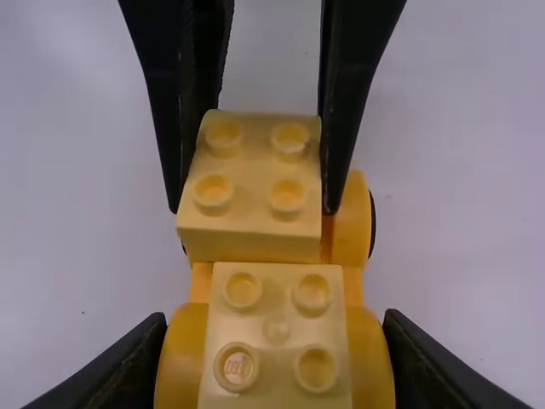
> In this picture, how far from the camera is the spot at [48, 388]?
10.0 cm
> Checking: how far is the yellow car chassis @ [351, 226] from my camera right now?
9.8 cm
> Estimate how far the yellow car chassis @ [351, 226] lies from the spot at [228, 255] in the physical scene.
3.8 cm
